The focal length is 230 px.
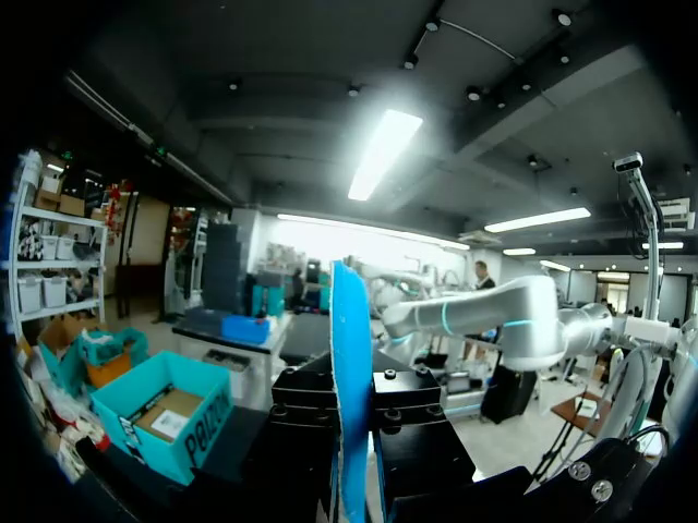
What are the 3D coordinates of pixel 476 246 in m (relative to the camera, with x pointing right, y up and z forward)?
(2.918, 0.505, 5.041)

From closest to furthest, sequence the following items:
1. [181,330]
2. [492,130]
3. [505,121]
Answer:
[181,330]
[505,121]
[492,130]

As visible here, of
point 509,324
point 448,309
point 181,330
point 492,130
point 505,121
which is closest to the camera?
point 509,324

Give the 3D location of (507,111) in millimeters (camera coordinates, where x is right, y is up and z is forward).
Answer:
(1288, 1321, 1291)

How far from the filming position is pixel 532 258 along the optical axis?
5056 mm

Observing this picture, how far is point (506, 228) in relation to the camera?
3.595 m

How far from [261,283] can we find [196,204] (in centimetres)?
340.1

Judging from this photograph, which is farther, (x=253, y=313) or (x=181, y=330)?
(x=253, y=313)

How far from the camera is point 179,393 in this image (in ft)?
1.817

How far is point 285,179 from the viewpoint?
14.427ft

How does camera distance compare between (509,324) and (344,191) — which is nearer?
(509,324)

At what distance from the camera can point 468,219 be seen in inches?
194.28

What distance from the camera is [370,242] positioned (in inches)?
202.39

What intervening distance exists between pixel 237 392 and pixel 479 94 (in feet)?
10.612

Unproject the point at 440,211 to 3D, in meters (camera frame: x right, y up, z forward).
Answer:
(1.938, 1.277, 4.939)

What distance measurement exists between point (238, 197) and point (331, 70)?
3482mm

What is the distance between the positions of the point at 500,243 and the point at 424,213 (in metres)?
1.983

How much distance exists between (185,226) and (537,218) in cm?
616.1

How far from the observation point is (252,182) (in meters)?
4.740

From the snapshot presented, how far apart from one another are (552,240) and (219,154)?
745.0 cm

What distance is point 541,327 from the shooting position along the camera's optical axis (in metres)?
0.302

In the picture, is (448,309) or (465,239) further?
(465,239)

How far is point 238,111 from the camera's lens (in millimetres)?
2007
